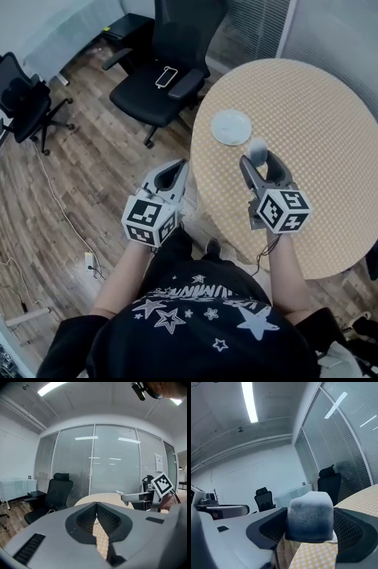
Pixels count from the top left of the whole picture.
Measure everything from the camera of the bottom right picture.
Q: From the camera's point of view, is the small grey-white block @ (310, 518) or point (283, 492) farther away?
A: Point (283, 492).
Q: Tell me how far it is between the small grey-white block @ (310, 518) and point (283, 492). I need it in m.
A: 2.659m.
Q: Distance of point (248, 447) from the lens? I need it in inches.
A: 101.3in.
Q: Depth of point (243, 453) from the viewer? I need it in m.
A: 2.911m.
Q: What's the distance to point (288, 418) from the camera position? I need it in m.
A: 2.392m.
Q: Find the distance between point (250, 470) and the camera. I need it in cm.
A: 278.7cm.
